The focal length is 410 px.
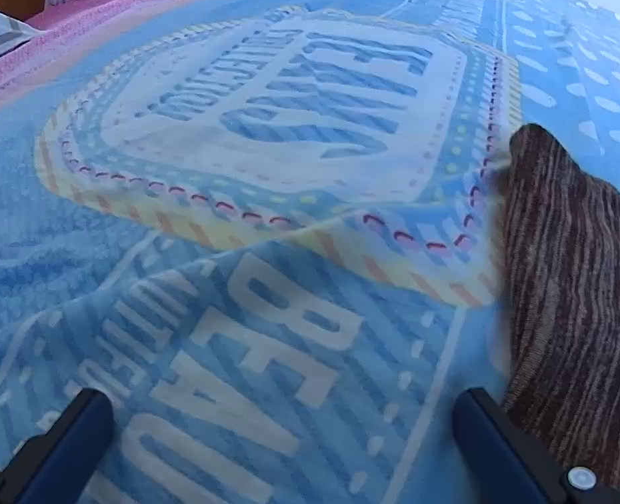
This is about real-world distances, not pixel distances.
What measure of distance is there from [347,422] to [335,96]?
0.626 ft

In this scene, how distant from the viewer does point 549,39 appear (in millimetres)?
372

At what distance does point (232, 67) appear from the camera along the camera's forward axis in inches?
10.69

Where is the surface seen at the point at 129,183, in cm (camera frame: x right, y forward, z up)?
(-8.3, 17.5, 3.3)

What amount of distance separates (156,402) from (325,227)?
0.263 feet

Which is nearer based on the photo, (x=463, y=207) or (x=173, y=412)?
(x=173, y=412)

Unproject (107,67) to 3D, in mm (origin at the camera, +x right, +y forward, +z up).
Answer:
(-170, 292, 161)

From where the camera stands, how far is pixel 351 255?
0.456 ft

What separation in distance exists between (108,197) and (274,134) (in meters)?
0.088

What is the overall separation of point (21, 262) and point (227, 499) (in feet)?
0.410

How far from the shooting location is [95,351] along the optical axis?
111mm

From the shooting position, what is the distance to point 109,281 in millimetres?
133

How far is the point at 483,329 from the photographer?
0.395 feet

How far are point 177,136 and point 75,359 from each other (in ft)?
0.447

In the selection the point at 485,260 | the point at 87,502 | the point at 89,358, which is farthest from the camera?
the point at 485,260

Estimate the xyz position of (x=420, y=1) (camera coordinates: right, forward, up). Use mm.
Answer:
(143, 428, 313)

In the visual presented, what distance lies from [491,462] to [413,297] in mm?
61

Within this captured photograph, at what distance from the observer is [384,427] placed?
10.0cm

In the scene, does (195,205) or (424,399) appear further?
(195,205)

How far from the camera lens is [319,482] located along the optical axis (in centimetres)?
9.0

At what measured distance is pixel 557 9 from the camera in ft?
1.849

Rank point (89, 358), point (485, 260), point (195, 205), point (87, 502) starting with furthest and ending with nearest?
point (195, 205), point (485, 260), point (89, 358), point (87, 502)

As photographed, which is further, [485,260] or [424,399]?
[485,260]
